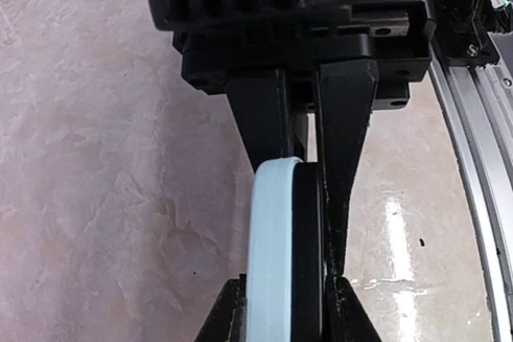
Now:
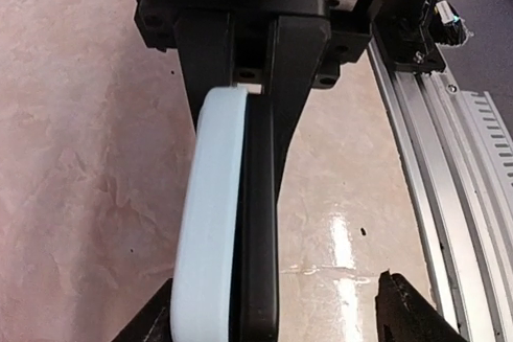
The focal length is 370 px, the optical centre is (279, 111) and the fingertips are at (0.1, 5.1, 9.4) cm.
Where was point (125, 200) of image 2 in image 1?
[185, 222]
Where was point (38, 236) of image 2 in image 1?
[100, 262]
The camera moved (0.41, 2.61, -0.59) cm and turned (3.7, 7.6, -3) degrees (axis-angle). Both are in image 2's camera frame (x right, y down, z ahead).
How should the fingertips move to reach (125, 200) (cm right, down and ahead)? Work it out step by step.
In image 1: (185, 222)
Lens distortion: noticeable, but triangulation still works here
Corrected for the turn = (185, 222) rotated by (-3.7, -7.6, 3) degrees = (121, 248)
Disparity in y = 248 - 200 = 48 px
Pixels from centre = 248 - 111 = 137 px
Depth = (focal length * move down - pixels from centre * move ahead) / disparity = (370 * 2.61 - 137 * (-0.59)) / 48 = (965.7 - (-80.83)) / 48 = 1046.53 / 48 = 21.8 cm
Right of the camera ≈ -9.9 cm
Down from the camera ≈ 5.7 cm
Offset = (right, down, depth) - fingertips = (-9.9, 5.7, 21.8) - (0.1, 5.1, 9.4) = (-10.0, 0.6, 12.4) cm
Between the fingers? no
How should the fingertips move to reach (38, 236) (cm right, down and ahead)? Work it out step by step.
In image 1: (100, 262)
Lens distortion: noticeable, but triangulation still works here
Corrected for the turn = (100, 262) rotated by (-3.7, -7.6, 3) degrees = (19, 292)
Disparity in y = 292 - 236 = 56 px
Pixels from centre = 292 - 111 = 181 px
Depth = (focal length * move down - pixels from centre * move ahead) / disparity = (370 * 2.61 - 181 * (-0.59)) / 56 = (965.7 - (-106.79)) / 56 = 1072.49 / 56 = 19.2 cm
Right of the camera ≈ -15.5 cm
Down from the camera ≈ 8.0 cm
Offset = (right, down, depth) - fingertips = (-15.5, 8.0, 19.2) - (0.1, 5.1, 9.4) = (-15.6, 2.9, 9.8) cm
Between the fingers? no
